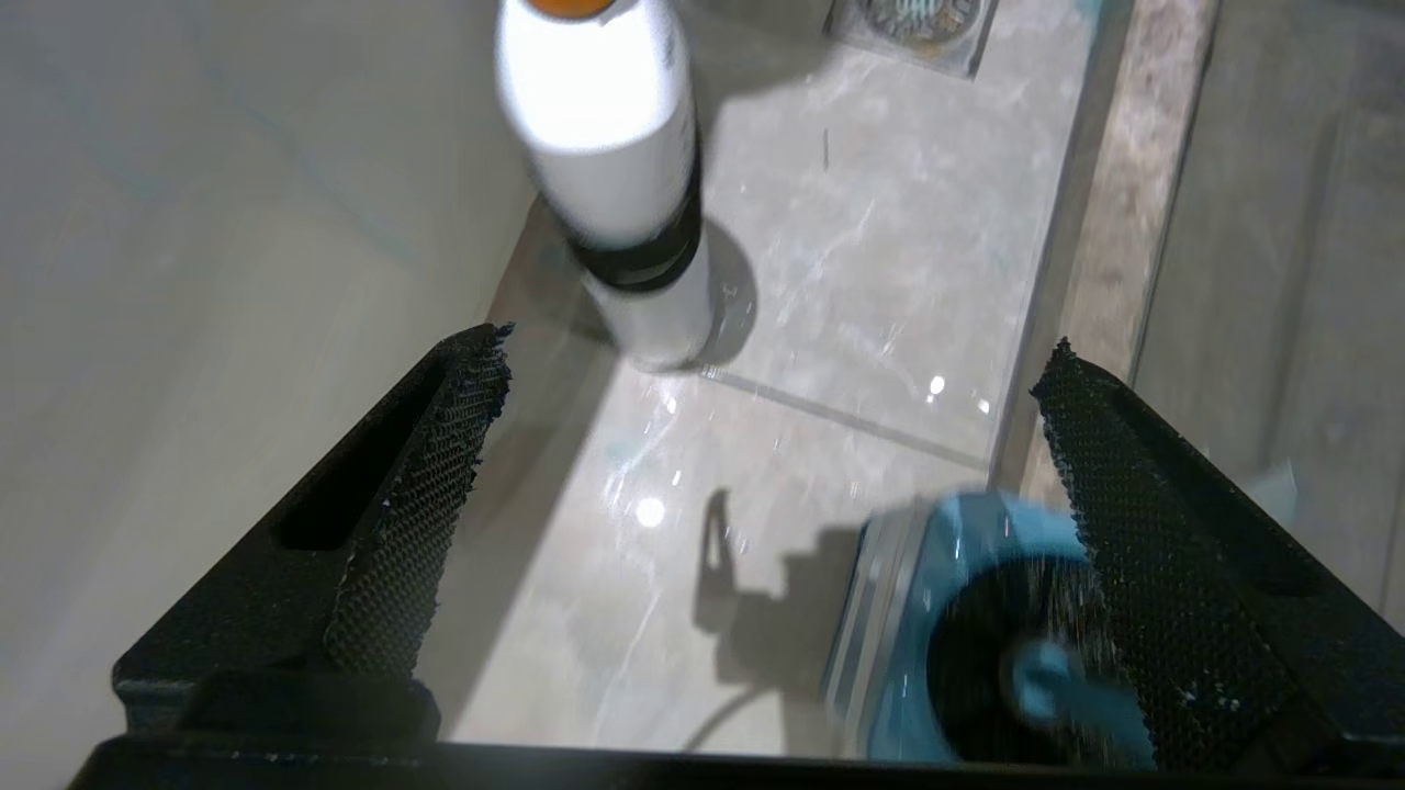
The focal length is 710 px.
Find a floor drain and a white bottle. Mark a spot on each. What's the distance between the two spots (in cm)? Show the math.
Floor drain: at (924, 31), depth ≈ 42.1 cm
White bottle: at (593, 53), depth ≈ 17.5 cm
Difference across the image ≈ 21.0 cm
Depth difference = 42.1 - 17.5 = 24.6 cm
Total distance = √(difference across the image² + depth difference²) = √(21.0² + 24.6²) = 32.3 cm
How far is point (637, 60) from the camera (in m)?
0.18
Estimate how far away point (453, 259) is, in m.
0.35
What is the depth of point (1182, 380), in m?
0.30
